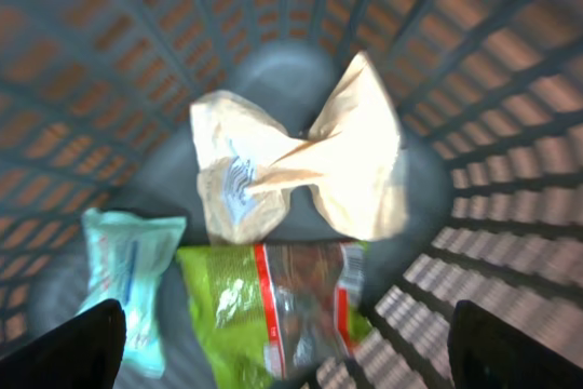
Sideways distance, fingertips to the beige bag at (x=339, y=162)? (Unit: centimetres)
4.4 centimetres right
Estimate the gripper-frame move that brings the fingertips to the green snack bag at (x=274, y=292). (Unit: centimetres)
0.5 centimetres left, then 11.9 centimetres down, then 14.5 centimetres forward
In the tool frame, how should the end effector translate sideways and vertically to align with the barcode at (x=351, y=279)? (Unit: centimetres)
5.8 centimetres right, then 11.5 centimetres down
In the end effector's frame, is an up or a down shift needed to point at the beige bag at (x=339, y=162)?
down
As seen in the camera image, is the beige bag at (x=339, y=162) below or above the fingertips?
above
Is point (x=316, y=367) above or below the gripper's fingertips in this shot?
below
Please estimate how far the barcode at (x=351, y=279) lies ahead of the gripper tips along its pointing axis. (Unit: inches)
6.1 inches
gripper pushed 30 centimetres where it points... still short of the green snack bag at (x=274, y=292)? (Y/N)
N
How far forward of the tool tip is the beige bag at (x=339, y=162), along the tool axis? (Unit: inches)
7.0 inches
